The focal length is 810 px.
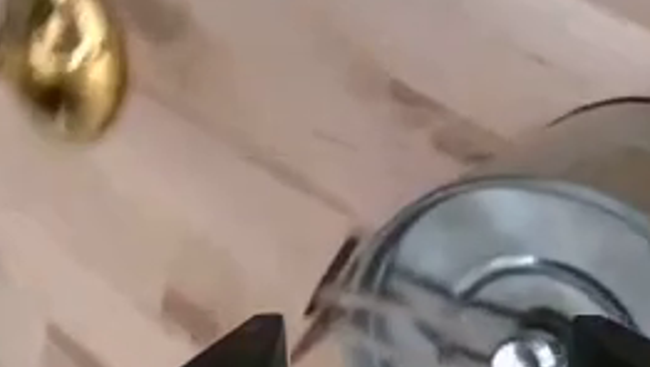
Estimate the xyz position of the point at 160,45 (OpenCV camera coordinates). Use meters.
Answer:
(-0.059, -0.049, 0.293)

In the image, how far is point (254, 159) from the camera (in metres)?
0.28

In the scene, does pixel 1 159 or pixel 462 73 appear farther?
pixel 1 159

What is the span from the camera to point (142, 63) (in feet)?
0.98

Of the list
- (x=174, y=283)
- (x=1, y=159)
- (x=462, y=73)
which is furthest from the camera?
(x=1, y=159)

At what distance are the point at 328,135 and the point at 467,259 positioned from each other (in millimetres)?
118

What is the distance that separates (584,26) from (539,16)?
12 mm

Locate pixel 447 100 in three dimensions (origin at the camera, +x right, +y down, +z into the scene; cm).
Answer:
(3.6, -2.4, 23.7)

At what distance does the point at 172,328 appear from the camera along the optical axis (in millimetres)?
326

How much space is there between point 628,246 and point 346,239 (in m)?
0.14

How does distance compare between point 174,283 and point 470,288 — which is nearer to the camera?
point 470,288

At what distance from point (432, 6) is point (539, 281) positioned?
0.11 meters

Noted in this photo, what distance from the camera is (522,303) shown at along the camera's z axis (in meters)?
0.15

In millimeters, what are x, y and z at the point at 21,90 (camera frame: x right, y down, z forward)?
(-120, -37, 325)

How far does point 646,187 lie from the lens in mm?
144

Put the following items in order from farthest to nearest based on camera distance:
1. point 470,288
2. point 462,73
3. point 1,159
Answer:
point 1,159
point 462,73
point 470,288

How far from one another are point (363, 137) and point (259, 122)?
4.1 centimetres

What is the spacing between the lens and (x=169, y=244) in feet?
1.03

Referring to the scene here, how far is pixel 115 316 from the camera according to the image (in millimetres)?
343

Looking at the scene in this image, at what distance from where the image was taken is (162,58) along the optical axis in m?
0.29

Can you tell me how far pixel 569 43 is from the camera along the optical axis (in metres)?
0.21

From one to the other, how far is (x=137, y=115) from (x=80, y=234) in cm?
6.7

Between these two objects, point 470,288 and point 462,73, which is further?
point 462,73
